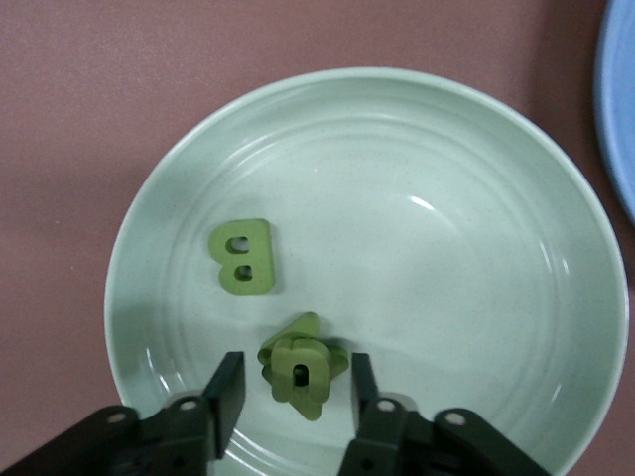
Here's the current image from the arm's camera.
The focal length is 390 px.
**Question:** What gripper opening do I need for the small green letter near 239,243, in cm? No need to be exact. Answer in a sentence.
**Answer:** To fit around the small green letter near 239,243, the fingers should spread 2 centimetres.

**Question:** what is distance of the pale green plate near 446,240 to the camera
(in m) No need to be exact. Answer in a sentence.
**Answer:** The pale green plate near 446,240 appears at a camera distance of 0.16 metres.

